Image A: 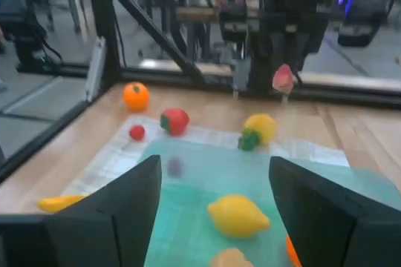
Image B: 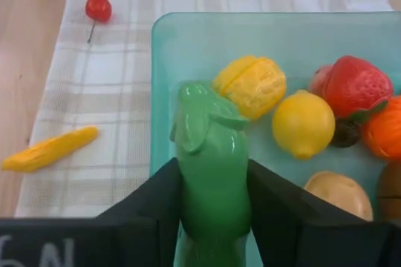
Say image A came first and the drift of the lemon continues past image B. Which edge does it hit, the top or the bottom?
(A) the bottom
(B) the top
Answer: (B) the top
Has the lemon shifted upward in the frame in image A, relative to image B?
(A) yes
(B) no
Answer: (B) no
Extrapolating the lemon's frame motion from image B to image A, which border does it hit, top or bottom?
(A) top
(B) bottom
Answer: (B) bottom
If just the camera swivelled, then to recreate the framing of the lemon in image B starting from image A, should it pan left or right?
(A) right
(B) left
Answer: (B) left
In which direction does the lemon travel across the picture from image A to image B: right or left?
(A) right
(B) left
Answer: (A) right
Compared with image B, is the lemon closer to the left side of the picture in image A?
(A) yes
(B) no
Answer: (A) yes
